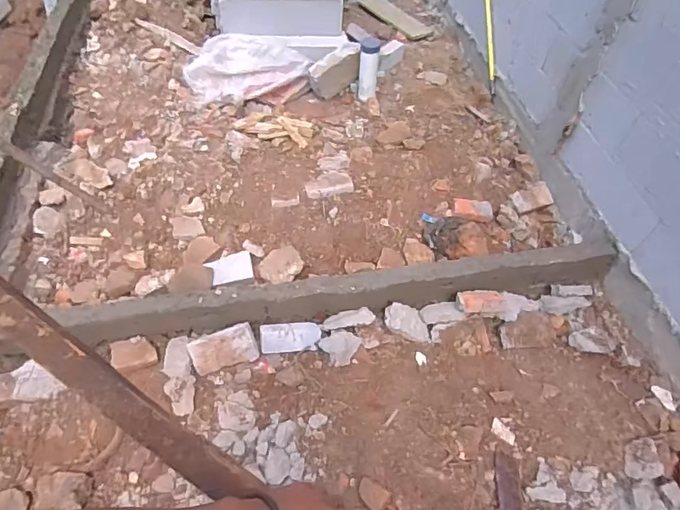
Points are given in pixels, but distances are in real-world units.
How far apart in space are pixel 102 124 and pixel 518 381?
1.961 metres

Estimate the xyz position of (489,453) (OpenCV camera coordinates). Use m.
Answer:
(0.401, 0.532, 1.245)

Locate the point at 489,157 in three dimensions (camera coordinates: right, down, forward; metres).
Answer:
(0.630, -0.410, 1.956)

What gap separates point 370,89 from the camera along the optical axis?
213.5 cm

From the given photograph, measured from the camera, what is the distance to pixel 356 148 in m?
1.968

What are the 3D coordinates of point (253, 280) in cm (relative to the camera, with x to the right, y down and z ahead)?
(-30.7, 9.0, 165.3)

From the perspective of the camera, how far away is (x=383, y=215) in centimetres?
180.6

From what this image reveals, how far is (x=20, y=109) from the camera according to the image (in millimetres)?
1829

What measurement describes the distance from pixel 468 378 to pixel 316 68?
1.477 metres

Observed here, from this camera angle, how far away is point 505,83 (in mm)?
2194

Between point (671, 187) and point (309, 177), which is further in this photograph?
point (309, 177)

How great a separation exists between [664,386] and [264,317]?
1.289 m

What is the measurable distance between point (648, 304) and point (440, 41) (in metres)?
1.656

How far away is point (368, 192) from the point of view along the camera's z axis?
5.953ft

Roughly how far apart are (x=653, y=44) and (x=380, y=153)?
0.967 m

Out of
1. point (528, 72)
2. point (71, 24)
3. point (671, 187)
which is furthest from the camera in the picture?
point (71, 24)

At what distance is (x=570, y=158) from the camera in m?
1.830

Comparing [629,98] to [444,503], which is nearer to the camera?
[444,503]

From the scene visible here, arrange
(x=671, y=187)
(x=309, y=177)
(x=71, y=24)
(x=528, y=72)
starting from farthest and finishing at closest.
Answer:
(x=71, y=24)
(x=528, y=72)
(x=309, y=177)
(x=671, y=187)

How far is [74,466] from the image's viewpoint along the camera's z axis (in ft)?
4.012

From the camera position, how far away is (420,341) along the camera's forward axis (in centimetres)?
161.8

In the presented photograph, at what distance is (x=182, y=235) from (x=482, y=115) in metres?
1.443

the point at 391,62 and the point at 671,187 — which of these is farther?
the point at 391,62
